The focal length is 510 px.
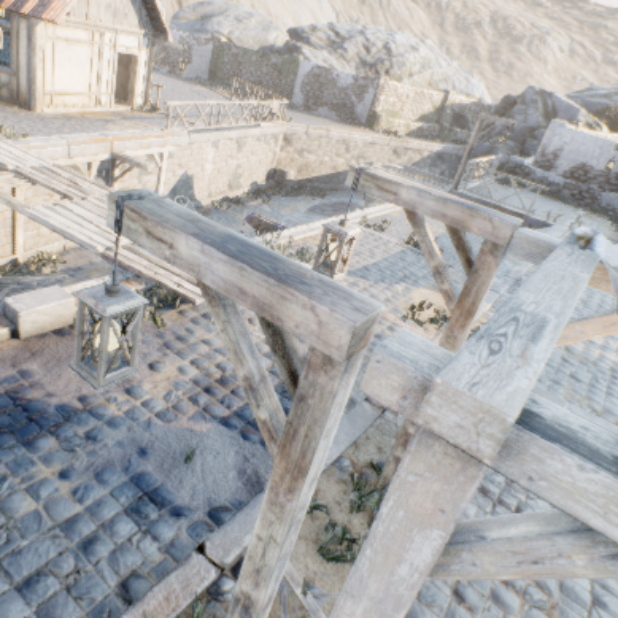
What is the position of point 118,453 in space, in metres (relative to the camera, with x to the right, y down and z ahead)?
(-1.90, 1.42, 4.87)

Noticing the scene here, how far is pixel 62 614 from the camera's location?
3.51 metres

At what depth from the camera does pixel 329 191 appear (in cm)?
3003

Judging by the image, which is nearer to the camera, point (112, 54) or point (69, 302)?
point (69, 302)

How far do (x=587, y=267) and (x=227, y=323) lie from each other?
90.4 inches

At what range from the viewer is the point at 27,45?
15363 mm

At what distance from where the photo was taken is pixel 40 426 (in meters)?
4.87

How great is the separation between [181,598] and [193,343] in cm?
353

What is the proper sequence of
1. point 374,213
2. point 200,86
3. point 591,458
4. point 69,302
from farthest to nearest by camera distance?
point 200,86, point 374,213, point 69,302, point 591,458

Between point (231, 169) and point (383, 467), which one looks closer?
point (383, 467)

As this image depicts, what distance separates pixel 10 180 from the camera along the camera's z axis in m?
9.82

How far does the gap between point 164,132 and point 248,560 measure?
17.4 metres

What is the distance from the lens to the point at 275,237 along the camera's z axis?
1086cm

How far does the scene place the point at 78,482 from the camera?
446 centimetres

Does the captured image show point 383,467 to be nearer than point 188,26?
Yes

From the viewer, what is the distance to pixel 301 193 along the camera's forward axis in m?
27.1

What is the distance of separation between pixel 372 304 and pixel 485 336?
443 mm

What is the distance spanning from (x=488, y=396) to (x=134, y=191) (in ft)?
6.57

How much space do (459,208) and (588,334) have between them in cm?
135

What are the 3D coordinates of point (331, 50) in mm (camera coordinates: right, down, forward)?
(1553, -20373, 39625)

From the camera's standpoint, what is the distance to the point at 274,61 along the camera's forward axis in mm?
34237

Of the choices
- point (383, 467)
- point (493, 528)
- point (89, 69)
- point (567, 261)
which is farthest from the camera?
point (89, 69)

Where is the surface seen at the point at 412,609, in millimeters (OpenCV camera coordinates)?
(816, 2467, 4423)
